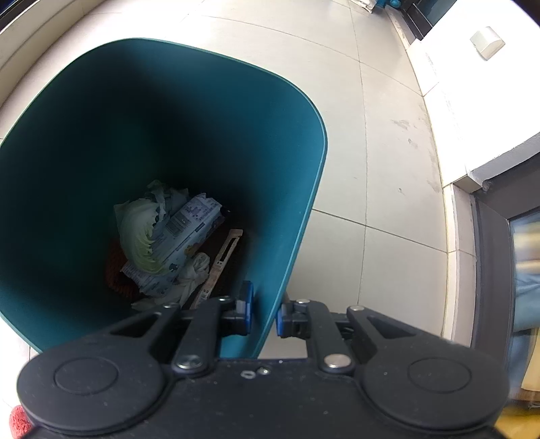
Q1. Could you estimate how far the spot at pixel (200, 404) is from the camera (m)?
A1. Approx. 0.041 metres

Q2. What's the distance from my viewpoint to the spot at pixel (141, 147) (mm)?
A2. Approx. 232 millimetres

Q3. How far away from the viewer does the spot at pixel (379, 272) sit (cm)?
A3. Approx. 43.9 centimetres

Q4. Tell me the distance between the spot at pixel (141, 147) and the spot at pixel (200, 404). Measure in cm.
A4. Approx. 25.7 centimetres

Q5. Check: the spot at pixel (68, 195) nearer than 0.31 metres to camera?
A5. Yep

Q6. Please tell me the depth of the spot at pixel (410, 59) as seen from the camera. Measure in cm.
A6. Approx. 74.6 centimetres

